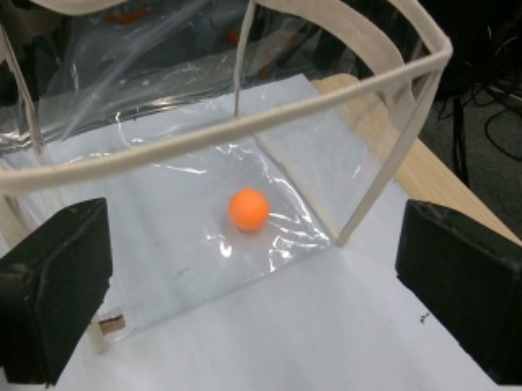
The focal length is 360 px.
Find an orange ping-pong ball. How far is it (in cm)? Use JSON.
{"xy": [247, 210], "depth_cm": 34.1}
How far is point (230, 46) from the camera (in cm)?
36.3
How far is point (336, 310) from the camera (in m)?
0.318
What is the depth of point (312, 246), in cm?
35.2
